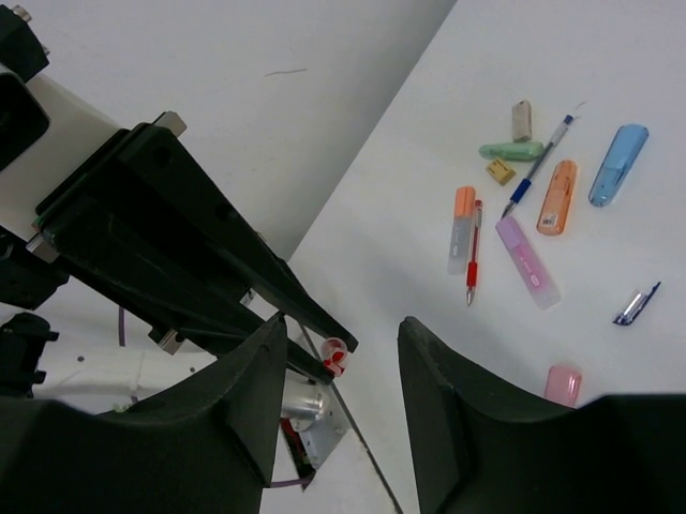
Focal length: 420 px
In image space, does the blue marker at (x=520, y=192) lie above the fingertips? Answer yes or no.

Yes

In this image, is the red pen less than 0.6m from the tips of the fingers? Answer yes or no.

Yes

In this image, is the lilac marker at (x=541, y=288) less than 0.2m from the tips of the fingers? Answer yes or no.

No

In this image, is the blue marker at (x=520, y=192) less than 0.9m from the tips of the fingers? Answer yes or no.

Yes

